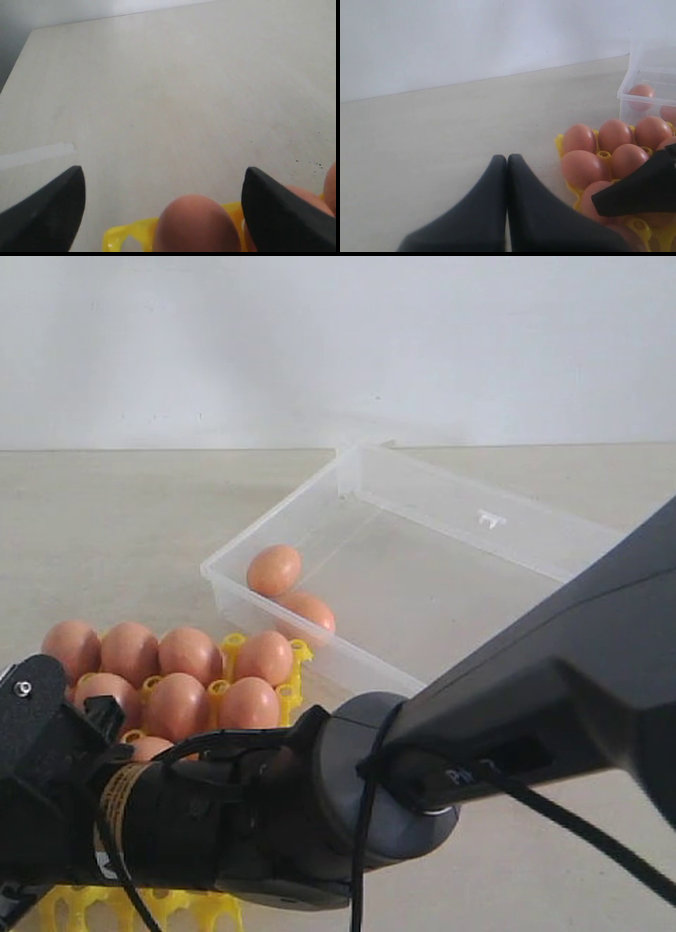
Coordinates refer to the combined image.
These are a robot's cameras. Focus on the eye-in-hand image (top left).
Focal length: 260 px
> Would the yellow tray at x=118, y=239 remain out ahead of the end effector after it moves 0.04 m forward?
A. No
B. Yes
A
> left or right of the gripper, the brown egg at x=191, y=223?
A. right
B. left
A
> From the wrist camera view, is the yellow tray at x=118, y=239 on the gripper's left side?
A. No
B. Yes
B
